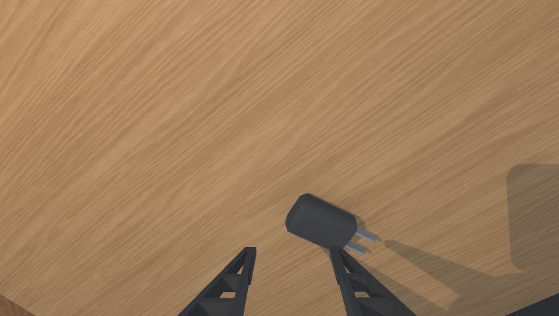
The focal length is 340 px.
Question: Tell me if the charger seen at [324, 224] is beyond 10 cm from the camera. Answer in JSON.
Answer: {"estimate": true}

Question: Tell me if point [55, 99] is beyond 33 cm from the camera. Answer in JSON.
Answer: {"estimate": false}

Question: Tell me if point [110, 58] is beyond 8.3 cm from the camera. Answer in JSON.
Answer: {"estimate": true}

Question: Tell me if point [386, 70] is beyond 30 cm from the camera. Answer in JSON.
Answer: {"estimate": false}

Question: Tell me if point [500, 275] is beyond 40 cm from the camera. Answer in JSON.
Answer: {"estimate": false}

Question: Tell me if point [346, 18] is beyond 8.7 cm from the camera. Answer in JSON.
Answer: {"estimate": true}

